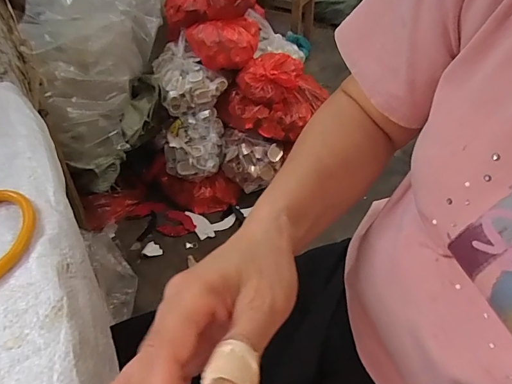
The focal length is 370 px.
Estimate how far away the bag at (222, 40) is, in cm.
112.2
